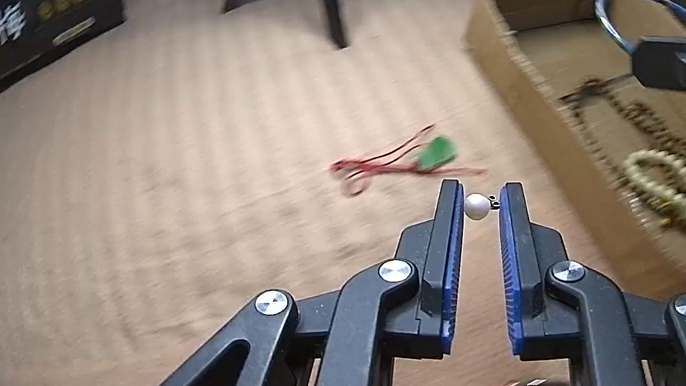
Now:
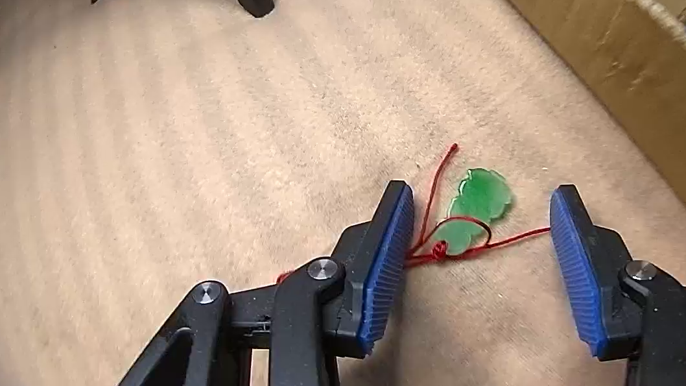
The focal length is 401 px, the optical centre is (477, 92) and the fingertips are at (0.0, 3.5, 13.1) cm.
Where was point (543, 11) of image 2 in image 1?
[492, 72]
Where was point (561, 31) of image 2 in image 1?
[500, 84]
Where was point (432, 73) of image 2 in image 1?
[430, 92]
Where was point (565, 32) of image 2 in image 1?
[501, 85]
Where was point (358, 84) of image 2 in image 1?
[391, 91]
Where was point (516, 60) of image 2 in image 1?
[475, 93]
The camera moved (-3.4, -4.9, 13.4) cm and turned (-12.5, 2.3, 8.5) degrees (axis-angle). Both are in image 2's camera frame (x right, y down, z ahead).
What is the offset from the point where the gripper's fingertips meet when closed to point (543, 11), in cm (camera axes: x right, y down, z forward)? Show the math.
In image 1: (492, 72)
Lens distortion: small
With the camera's turn undone = (492, 72) rotated by (12.5, -2.3, -8.5) degrees = (466, -19)
Parallax in x = 466 - 543 = -77 px
Pixels from centre = 466 - 477 = -11 px
Depth = (focal length * move right - pixels from centre * move ahead) / parallax = (401 * (-3.4) - (-11) * 13.4) / (-77) = (-1363.4 - (-147.4)) / (-77) = -1216 / (-77) = 15.8 cm
Right of the camera = (x - centre x) * depth / focal length = (543 - 477) * 15.8 / 401 = 2.6 cm
Down from the camera = (y - centre y) * depth / focal length = (11 - 92) * 15.8 / 401 = -3.2 cm
From the fingertips = (right, down, depth) - fingertips = (2.6, -3.2, 15.8) - (0.0, 3.5, 13.1) = (2.6, -6.7, 2.7) cm
Would the fingertips close on that exact spot? no
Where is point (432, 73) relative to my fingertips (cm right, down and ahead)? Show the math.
In image 1: (430, 92)
Lens distortion: small
With the camera's turn undone = (430, 92) rotated by (12.5, -2.3, -8.5) degrees = (406, 12)
Parallax in y = 12 - 73 = -61 px
Pixels from centre = 12 - 92 = -80 px
Depth = (focal length * move down - pixels from centre * move ahead) / parallax = (401 * (-4.9) - (-80) * 13.4) / (-61) = (-1964.9 - (-1072)) / (-61) = -892.9 / (-61) = 14.6 cm
Right of the camera = (x - centre x) * depth / focal length = (432 - 477) * 14.6 / 401 = -1.6 cm
Down from the camera = (y - centre y) * depth / focal length = (73 - 92) * 14.6 / 401 = -0.7 cm
From the fingertips = (right, down, depth) - fingertips = (-1.6, -0.7, 14.6) - (0.0, 3.5, 13.1) = (-1.6, -4.2, 1.5) cm
Would the fingertips close on that exact spot? no
